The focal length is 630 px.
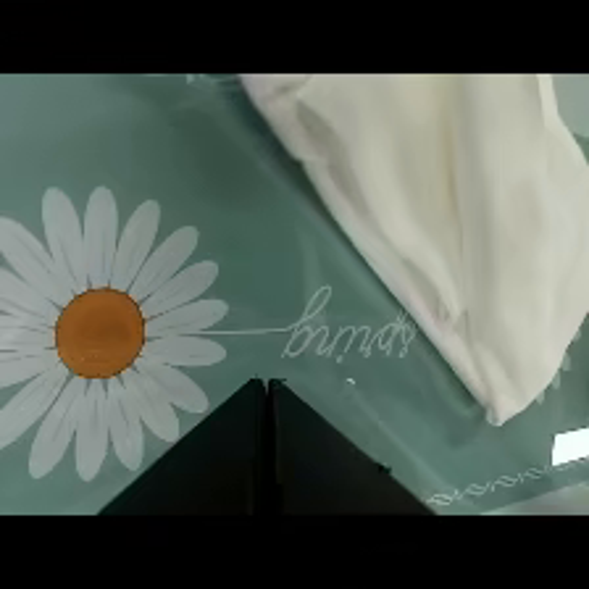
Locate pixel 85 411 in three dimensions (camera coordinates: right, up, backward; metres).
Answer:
(-0.078, -0.044, -0.260)

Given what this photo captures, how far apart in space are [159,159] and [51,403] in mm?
111

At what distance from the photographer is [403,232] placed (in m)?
0.359

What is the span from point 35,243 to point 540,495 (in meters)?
0.411

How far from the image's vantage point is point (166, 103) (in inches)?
10.59

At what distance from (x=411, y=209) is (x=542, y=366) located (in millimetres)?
177

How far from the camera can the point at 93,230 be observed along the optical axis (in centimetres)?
25.5

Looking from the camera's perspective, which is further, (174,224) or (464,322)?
(464,322)

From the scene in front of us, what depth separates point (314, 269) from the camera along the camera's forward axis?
1.063ft

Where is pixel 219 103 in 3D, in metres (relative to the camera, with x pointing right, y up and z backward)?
(-0.025, 0.090, -0.284)

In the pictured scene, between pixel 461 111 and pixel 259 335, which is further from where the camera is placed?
pixel 461 111

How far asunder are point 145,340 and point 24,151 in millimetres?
90

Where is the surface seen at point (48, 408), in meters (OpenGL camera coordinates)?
(-0.090, -0.041, -0.251)

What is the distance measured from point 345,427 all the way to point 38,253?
0.190 meters

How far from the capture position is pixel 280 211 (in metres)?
0.308

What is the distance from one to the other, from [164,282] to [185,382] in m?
0.047

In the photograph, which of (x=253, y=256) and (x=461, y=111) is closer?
(x=253, y=256)

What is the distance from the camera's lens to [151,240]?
0.887ft

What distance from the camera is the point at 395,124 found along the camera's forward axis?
13.68 inches

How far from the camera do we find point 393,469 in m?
0.378

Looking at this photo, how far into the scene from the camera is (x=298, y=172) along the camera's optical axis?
1.025 feet
